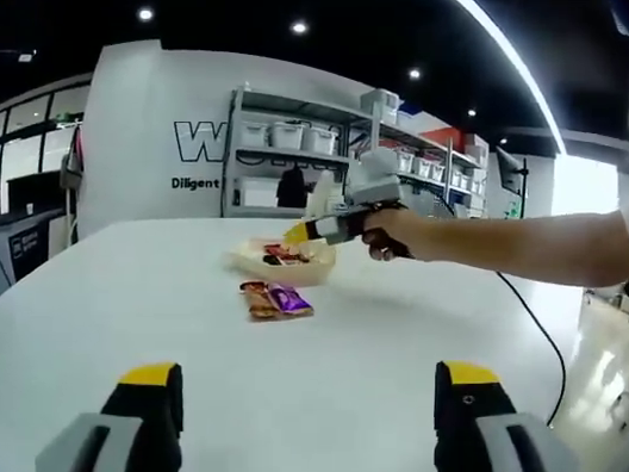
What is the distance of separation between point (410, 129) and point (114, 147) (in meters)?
3.461

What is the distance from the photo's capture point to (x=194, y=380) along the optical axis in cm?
16.1

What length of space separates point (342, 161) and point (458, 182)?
2.291 meters

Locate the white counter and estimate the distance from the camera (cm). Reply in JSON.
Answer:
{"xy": [397, 339], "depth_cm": 25.6}

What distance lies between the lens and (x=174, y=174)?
224.1 centimetres

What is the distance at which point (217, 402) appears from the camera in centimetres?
14.4

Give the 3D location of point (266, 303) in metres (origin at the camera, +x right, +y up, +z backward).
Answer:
(-0.058, -0.081, -0.292)

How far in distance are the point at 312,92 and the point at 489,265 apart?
3.145 meters

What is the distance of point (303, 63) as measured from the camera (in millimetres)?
2659

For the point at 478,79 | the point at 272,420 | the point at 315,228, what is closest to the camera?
the point at 272,420

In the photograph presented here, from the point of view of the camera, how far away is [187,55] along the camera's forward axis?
1.976 meters

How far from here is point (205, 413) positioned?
0.131 meters

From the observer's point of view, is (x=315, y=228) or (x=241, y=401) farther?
(x=315, y=228)

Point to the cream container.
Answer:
(249, 256)

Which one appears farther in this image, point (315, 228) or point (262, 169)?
point (262, 169)

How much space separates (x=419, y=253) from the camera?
0.302 meters

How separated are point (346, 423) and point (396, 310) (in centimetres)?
21.5

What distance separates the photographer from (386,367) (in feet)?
0.677

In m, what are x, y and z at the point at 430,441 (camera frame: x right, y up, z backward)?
(0.083, -0.139, -0.116)
